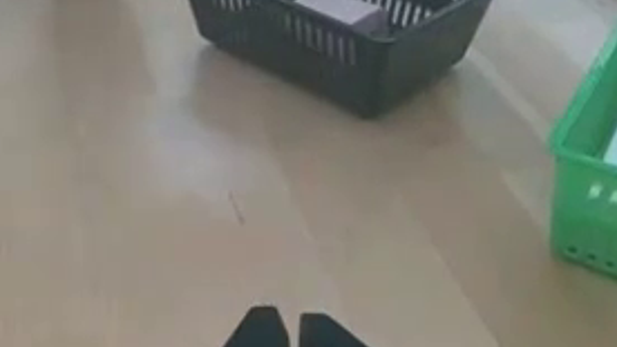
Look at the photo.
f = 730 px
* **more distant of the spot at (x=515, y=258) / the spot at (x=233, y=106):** spot at (x=233, y=106)
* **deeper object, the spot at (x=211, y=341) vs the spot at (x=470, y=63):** spot at (x=470, y=63)
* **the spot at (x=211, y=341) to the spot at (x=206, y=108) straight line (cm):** 15.8
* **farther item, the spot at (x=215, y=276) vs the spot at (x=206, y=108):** spot at (x=206, y=108)
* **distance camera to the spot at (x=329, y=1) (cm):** 42.5
